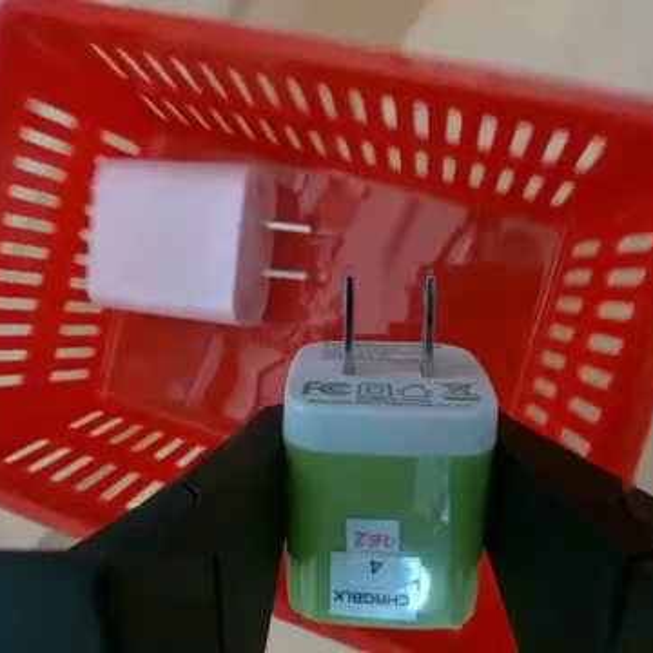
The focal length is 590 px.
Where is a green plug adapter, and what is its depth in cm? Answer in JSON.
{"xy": [389, 418], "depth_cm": 8.2}
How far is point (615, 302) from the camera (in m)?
0.125
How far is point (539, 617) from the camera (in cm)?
7.5
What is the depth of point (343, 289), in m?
0.169
